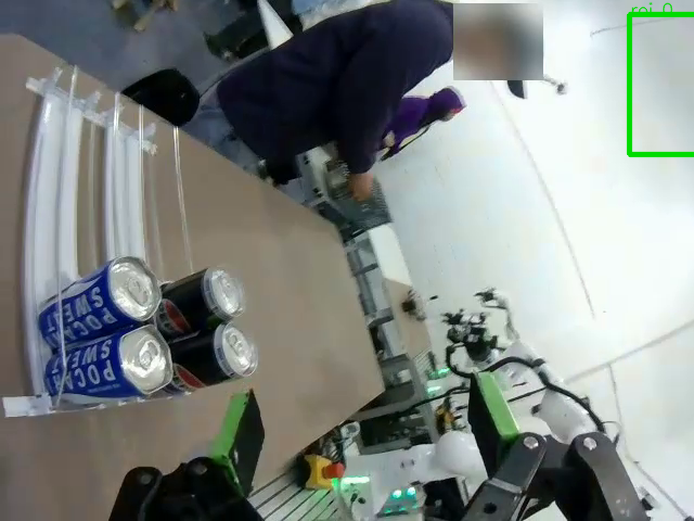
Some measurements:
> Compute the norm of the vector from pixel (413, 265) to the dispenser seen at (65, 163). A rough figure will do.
I'd say 4.1 m.
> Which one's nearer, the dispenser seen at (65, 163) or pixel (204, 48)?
Closer: the dispenser seen at (65, 163)
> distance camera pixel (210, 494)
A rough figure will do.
Looks like 0.1 m.
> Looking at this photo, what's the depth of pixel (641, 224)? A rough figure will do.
Looks like 3.4 m.
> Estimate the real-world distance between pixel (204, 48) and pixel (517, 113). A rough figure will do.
I get 3.3 m.
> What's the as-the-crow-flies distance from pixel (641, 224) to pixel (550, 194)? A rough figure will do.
They're about 1.1 m apart.
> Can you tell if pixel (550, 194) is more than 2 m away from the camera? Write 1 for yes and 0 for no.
1
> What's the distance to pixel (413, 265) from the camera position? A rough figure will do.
Looks like 4.3 m.
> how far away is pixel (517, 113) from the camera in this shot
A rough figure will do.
Approximately 4.0 m.
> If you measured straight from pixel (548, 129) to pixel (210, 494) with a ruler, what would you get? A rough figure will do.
My estimate is 4.6 m.
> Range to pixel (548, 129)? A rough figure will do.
Roughly 3.8 m from the viewpoint.
